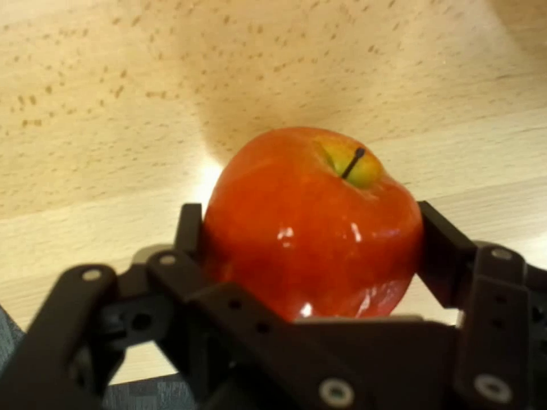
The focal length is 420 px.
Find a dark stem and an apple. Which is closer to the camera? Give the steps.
Dark stem: pixel (359, 151), depth ≈ 14.8 cm
Apple: pixel (311, 234), depth ≈ 12.5 cm
Depths: 12.5 < 14.8
Closer to the camera: apple
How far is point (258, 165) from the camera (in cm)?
14.1
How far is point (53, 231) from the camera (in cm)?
22.3
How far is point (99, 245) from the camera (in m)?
0.231
